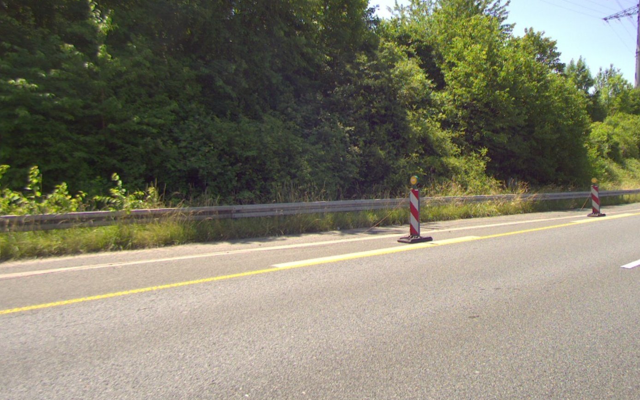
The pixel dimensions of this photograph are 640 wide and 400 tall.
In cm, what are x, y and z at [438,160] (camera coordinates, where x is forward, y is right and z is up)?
(1949, 516, 164)

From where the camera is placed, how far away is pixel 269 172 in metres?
14.7

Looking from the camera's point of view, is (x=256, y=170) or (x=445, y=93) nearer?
(x=256, y=170)

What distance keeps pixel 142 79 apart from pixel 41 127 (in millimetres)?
3659

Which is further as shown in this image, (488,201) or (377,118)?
(377,118)

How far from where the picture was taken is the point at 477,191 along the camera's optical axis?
19.4 m

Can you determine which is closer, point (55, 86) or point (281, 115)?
point (55, 86)

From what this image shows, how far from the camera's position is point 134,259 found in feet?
28.3

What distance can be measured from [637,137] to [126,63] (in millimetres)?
48714

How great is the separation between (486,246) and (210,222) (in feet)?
21.2

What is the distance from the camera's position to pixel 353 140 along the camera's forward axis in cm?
1803

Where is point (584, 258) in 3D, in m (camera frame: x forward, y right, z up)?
(8.03, 4.83, -1.04)

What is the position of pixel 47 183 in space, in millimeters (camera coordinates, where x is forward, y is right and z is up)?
(13003, -7232, 457)

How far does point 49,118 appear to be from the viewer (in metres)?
13.8

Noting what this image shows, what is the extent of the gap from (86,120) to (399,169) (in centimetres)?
1052

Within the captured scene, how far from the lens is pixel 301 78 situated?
2014 centimetres

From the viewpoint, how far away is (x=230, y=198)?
1357cm

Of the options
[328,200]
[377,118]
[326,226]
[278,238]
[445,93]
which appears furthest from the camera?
[445,93]

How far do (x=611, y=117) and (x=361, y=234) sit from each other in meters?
47.9

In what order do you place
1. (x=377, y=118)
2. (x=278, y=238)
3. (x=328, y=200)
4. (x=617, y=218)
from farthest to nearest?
1. (x=377, y=118)
2. (x=617, y=218)
3. (x=328, y=200)
4. (x=278, y=238)

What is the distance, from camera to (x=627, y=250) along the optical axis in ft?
28.6

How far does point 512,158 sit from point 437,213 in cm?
1159

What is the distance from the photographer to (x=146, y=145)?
1350 centimetres
